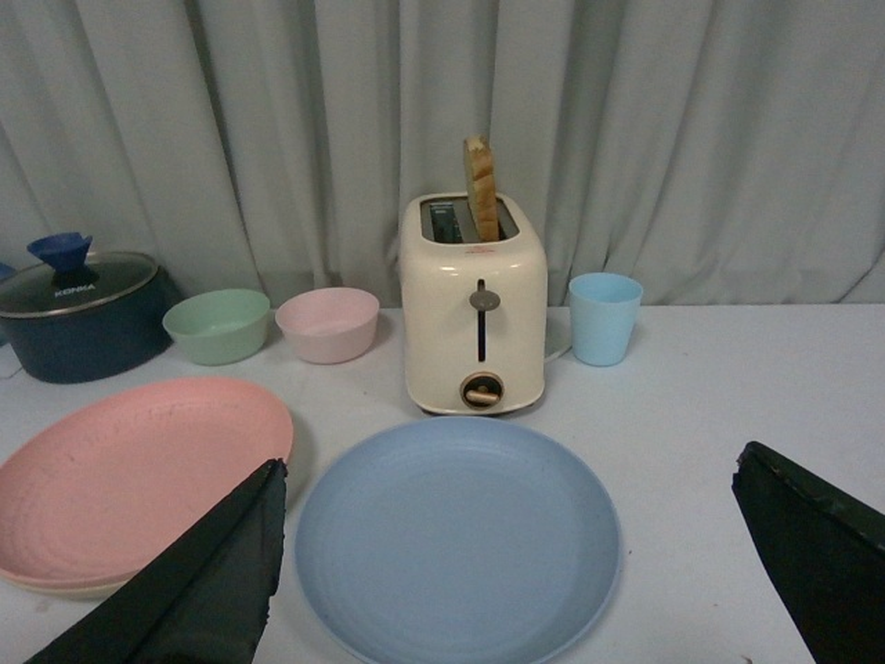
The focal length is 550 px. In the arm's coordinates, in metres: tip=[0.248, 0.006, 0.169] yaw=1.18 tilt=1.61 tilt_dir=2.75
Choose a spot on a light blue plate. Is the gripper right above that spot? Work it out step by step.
Light blue plate: pixel (457, 541)
Going straight down, the gripper lands: below the image
Error right in the image ≈ -0.006 m
Error up in the image ≈ 0.206 m
Image right, in the arm's axes = (cos(yaw), sin(yaw)) = (cos(1.18), sin(1.18)) = (0.381, 0.925)
Image up, in the arm's axes = (-sin(yaw), cos(yaw)) = (-0.925, 0.381)
Move = error right × image right + error up × image up = -0.006 × (0.381, 0.925) + 0.206 × (-0.925, 0.381) = (-0.193, 0.073) m
Goal = tip + move = (0.248, 0.006) + (-0.193, 0.073) = (0.055, 0.079) m
Distance to move = √((-0.193)² + 0.073²) = 0.206 m
Lined up (within 0.02 m)? 0.206 ≥ 0.02, so no
